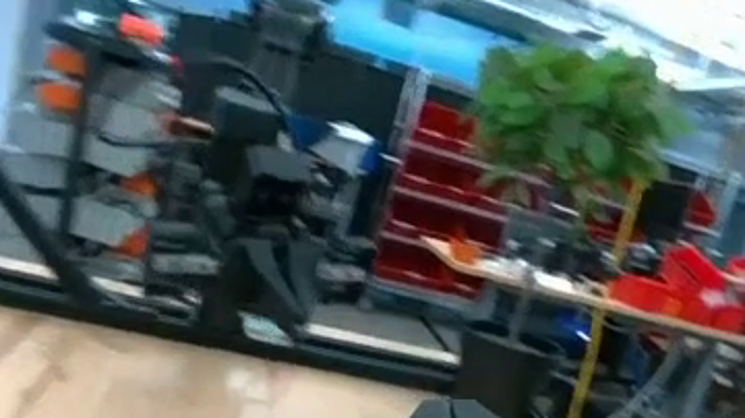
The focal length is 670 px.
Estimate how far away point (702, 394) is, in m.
3.142
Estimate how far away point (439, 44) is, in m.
4.675
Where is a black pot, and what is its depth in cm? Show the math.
Position in the image: (508, 363)
Opposite edges: (462, 348), (540, 387)
Size in pixels = sqrt((540 - 462)^2 + (387 - 348)^2) = 87 px
Real size: about 9.0 cm
Depth = focal length * real size / size in pixels = 670 * 9.0 / 87 = 69.3 cm
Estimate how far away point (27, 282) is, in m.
0.704
